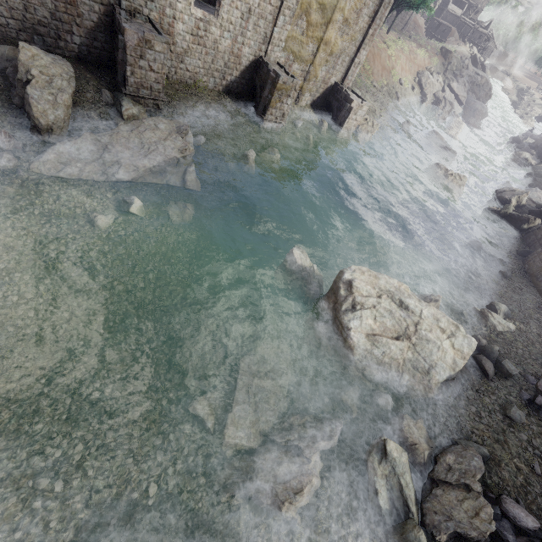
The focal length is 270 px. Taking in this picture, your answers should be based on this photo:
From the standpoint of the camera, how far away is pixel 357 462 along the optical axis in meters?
9.39

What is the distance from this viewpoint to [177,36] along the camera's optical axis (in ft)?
55.7

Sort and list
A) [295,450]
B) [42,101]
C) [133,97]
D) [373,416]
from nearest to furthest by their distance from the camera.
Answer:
[295,450]
[373,416]
[42,101]
[133,97]

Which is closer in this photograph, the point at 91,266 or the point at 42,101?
the point at 91,266

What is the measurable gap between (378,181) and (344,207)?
677cm

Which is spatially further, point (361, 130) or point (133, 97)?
point (361, 130)

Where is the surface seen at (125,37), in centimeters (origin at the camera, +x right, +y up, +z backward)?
(-740, 1188, -1380)

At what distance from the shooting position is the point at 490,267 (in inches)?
813

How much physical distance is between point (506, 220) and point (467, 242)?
882 centimetres

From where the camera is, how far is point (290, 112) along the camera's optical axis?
24.7 meters

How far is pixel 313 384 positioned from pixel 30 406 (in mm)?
9457

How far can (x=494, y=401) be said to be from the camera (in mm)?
11859

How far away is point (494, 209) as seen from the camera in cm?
2744

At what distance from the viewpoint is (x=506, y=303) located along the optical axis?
17359 mm

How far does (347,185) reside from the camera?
2333 centimetres

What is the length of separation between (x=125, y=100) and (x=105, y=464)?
677 inches

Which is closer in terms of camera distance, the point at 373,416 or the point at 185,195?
the point at 373,416

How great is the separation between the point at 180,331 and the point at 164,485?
485 centimetres

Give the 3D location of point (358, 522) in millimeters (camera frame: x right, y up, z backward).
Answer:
(2613, -7510, -8078)

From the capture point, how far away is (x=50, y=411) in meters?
7.94

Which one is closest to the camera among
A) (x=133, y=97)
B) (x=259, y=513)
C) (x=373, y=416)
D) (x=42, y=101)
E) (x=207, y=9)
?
(x=259, y=513)

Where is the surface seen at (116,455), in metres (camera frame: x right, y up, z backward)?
(-4.48, -5.34, -7.86)

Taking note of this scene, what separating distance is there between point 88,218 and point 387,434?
49.7ft
